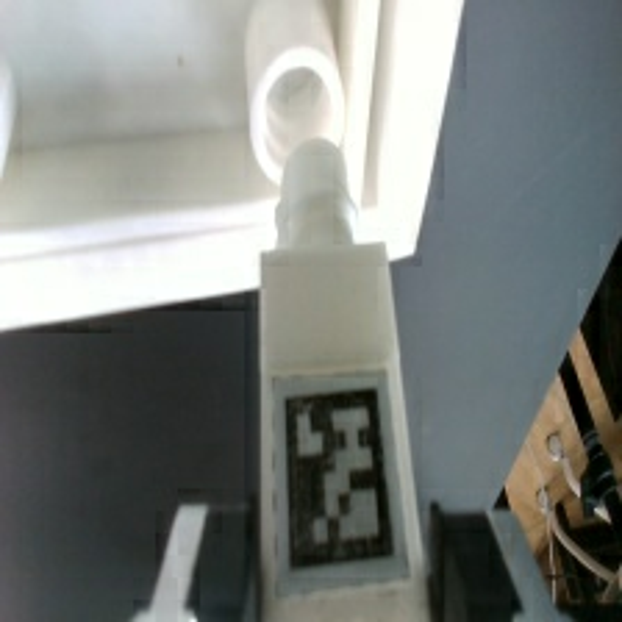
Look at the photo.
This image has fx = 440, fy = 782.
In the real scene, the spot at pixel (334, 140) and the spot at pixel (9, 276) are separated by 12.1 cm, point to point.
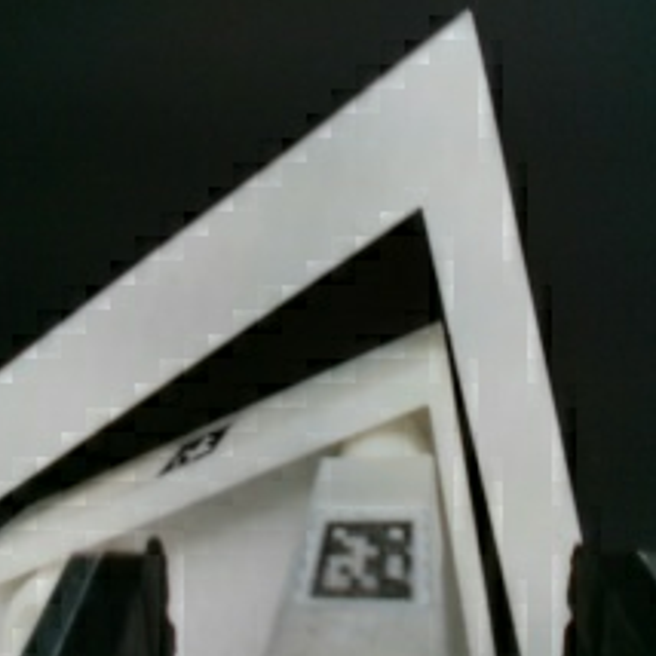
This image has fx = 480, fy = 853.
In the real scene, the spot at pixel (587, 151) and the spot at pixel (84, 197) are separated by 16.4 cm, point to point.
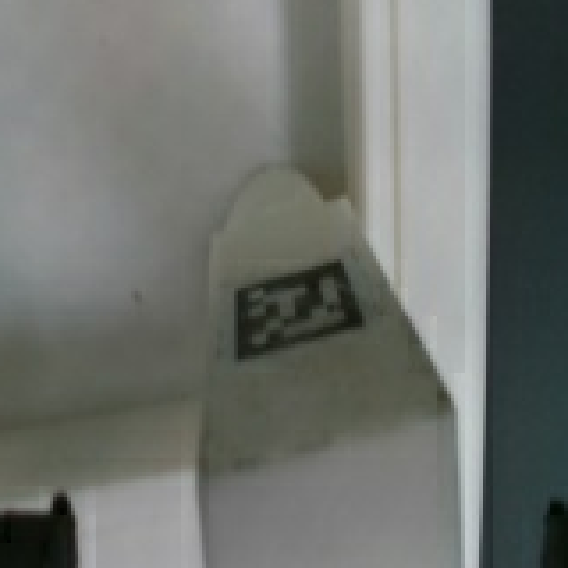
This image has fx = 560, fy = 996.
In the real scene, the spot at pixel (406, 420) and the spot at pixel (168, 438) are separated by 9.5 cm, point to point.
